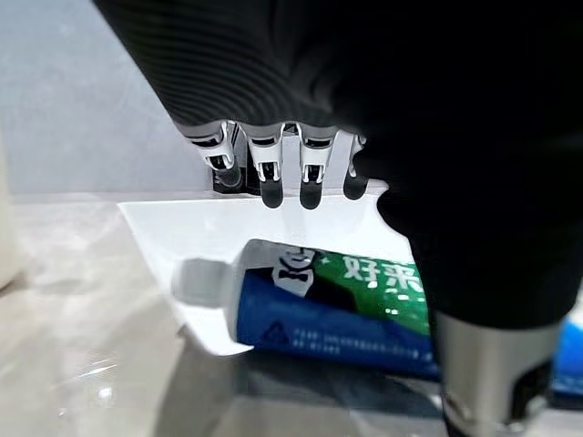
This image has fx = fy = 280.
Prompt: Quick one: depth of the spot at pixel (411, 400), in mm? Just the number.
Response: 111

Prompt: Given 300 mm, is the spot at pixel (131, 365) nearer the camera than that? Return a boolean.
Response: True

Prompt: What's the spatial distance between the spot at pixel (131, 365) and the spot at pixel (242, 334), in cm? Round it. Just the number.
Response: 6

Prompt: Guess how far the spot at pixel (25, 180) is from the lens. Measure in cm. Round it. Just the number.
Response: 36

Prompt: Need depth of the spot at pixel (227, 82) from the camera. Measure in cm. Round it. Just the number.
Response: 6

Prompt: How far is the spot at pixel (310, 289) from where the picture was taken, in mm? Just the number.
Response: 97

